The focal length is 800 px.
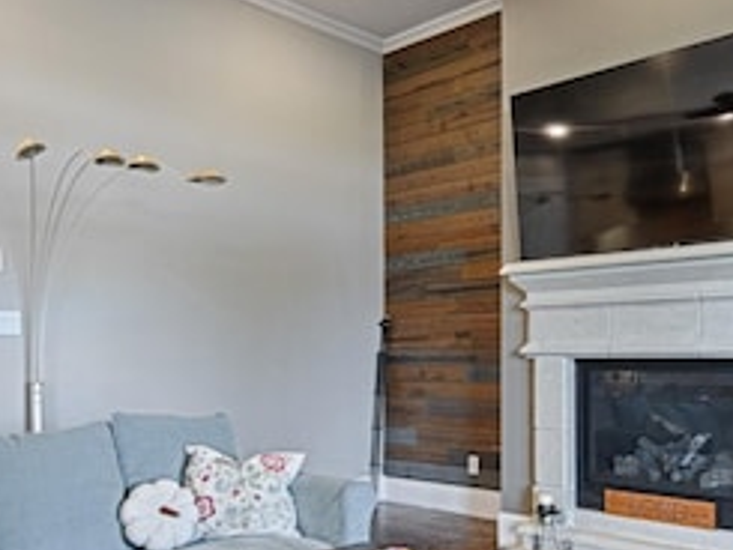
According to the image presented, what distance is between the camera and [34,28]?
4.17 metres

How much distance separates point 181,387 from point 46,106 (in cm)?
161

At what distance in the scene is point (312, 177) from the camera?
5.49 metres

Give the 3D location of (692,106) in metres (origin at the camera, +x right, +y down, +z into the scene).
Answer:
(1.48, -0.75, 3.65)

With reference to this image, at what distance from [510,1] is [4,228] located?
290 centimetres

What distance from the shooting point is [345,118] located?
576cm

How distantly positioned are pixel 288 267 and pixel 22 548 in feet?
9.79

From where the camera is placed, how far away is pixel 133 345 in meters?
4.40

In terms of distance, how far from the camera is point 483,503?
5.17 metres

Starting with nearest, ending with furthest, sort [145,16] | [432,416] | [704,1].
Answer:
[704,1]
[145,16]
[432,416]

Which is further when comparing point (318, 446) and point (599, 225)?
point (318, 446)

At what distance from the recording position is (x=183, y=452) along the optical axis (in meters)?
3.06

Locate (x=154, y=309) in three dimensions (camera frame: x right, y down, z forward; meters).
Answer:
(-1.17, 0.22, 4.51)

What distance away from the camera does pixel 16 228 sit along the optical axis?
3.99 m

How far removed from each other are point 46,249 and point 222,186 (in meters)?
1.15

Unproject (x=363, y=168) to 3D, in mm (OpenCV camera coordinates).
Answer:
(-6, -730, 5876)

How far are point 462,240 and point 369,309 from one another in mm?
891

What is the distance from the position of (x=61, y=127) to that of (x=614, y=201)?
2778 millimetres

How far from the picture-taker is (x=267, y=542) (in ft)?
9.09

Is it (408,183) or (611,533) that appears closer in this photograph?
(611,533)

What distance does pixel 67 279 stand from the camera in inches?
164

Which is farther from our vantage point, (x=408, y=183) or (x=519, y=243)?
(x=408, y=183)

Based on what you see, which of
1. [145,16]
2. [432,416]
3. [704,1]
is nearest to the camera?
[704,1]
